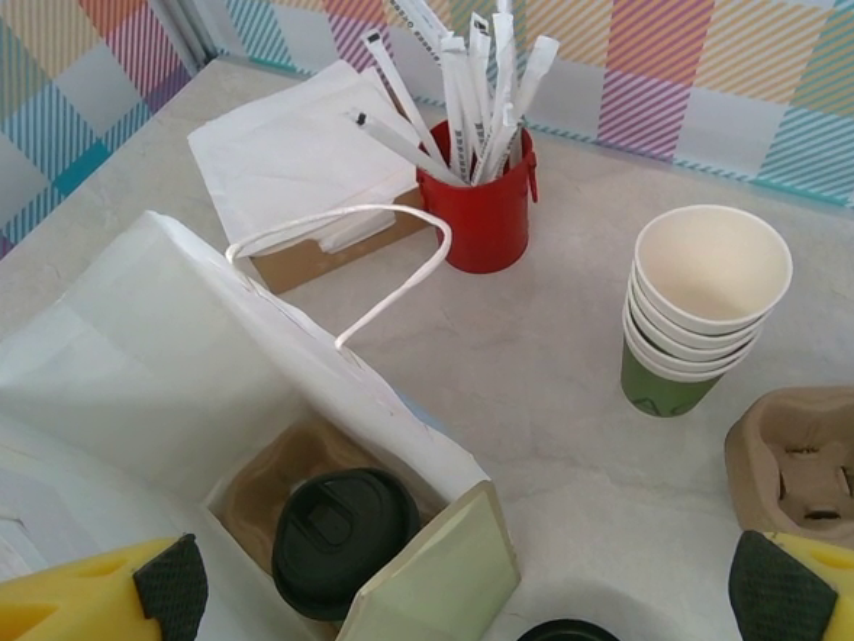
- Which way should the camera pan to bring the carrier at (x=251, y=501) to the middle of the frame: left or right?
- left
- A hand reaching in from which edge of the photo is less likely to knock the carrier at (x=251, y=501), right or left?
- right
